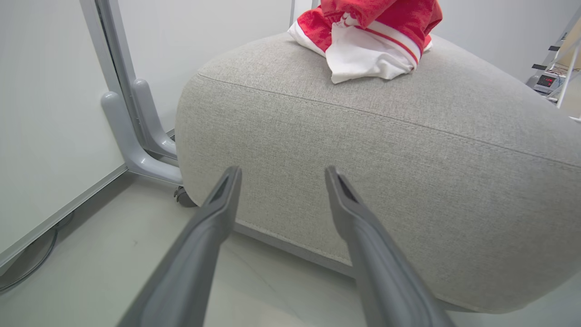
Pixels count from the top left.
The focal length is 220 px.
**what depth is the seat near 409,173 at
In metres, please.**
Maybe 0.222 metres.

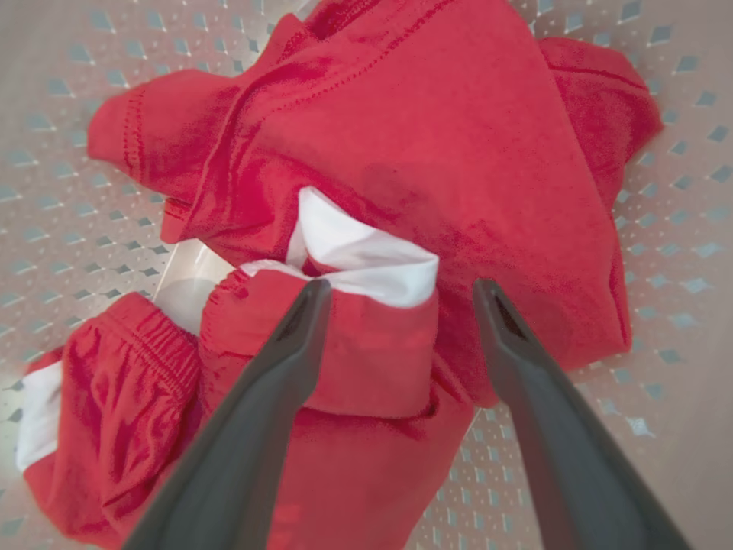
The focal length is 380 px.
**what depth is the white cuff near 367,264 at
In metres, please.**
Maybe 0.125 metres.

